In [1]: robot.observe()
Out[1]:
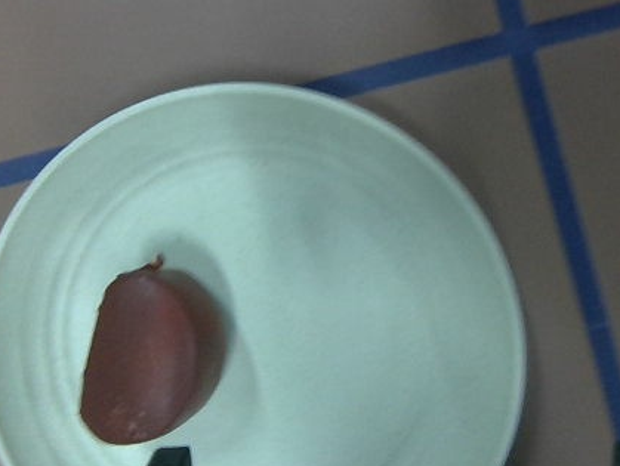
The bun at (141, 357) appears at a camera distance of 9.3 in.
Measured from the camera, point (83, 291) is 10.8 in away.
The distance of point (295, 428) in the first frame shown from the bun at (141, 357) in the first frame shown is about 2.9 in.
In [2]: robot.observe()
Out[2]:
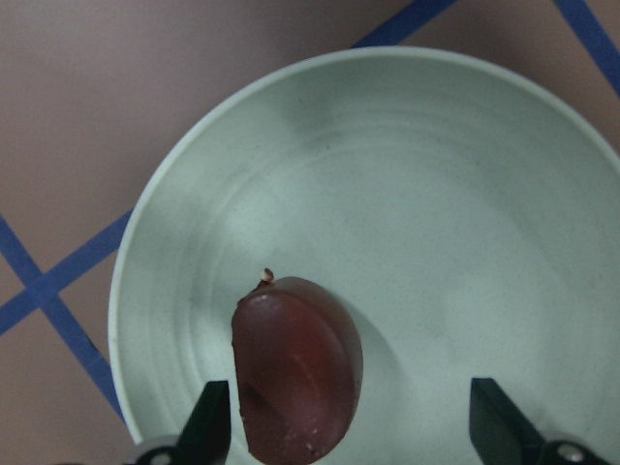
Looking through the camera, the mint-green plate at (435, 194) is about 6.9 in away.
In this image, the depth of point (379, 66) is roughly 6.1 in.
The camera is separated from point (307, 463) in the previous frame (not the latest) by 10.8 in.
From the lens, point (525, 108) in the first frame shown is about 10.3 in away.
